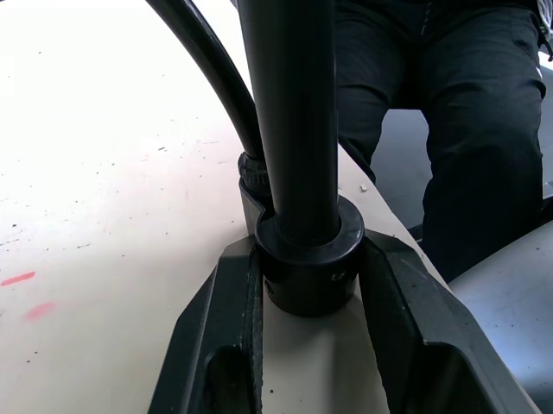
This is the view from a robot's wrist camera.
Operator: Estimate how far from the lens the point at (190, 142) is. Measure in cm. Number only.
Robot: 15.6
Operator: Compare the point at (146, 249) with the point at (341, 354): which one is closer to the camera?
Robot: point at (341, 354)
Operator: Answer this for the image: the point at (400, 265) closer to the camera than the point at (97, 290)? (Y/N)
Robot: Y
Operator: depth from camera for the point at (32, 373)
Measure in cm. Number only.
Robot: 8.9
Operator: The point at (327, 386) is less than 20 cm from camera, true? (Y/N)
Robot: Y
Operator: Tell me how far it is between the point at (146, 249) and the point at (400, 265). Measure in cm. Number only.
Robot: 8.2
Operator: How far is the point at (32, 373) to the point at (190, 142), in cm? Number only.
Robot: 10.3
